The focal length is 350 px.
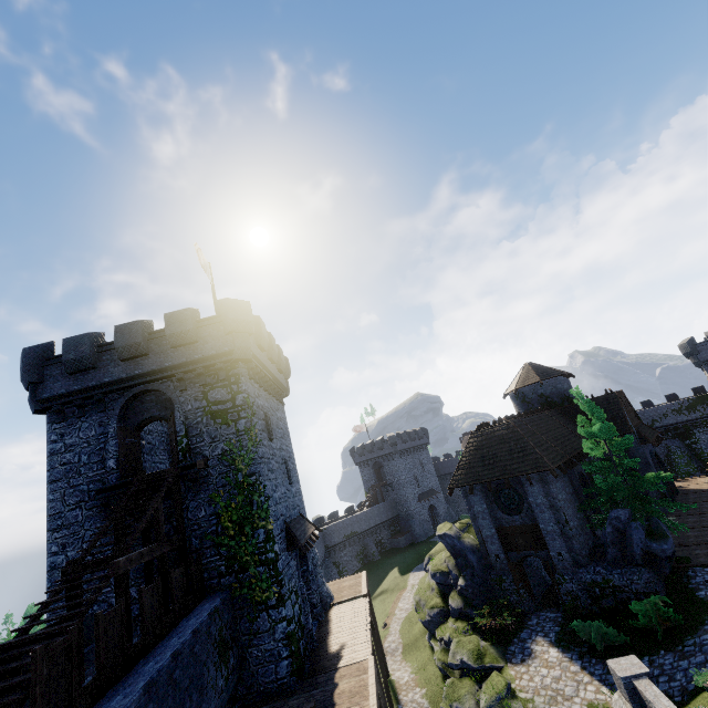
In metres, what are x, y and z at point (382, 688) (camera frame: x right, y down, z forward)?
(1.35, 16.07, 17.00)

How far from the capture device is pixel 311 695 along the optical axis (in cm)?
1304

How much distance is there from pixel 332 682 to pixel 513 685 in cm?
899

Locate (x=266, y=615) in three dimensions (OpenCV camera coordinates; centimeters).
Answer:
(-364, 1084, 1466)

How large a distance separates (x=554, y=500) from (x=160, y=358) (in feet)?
75.1

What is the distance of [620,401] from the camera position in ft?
94.7

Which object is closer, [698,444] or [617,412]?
[617,412]

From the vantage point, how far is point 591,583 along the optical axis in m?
18.6

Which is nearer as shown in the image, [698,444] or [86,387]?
[86,387]

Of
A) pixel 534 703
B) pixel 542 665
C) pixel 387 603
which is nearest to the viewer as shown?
pixel 534 703

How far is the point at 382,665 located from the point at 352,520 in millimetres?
33475

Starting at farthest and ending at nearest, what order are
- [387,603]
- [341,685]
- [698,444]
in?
[698,444]
[387,603]
[341,685]

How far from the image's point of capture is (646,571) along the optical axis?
1731 cm

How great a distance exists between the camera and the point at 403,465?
201ft

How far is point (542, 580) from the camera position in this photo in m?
23.1

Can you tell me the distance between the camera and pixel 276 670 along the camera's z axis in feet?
46.2

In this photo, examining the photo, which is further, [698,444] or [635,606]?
[698,444]

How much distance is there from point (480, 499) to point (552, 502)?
4301mm

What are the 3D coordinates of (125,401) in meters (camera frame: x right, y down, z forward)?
(-11.30, 2.33, 17.52)

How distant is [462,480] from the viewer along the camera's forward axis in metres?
24.0

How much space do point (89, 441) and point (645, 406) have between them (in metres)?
65.8

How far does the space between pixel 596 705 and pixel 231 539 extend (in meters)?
16.1

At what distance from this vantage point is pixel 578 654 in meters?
16.4
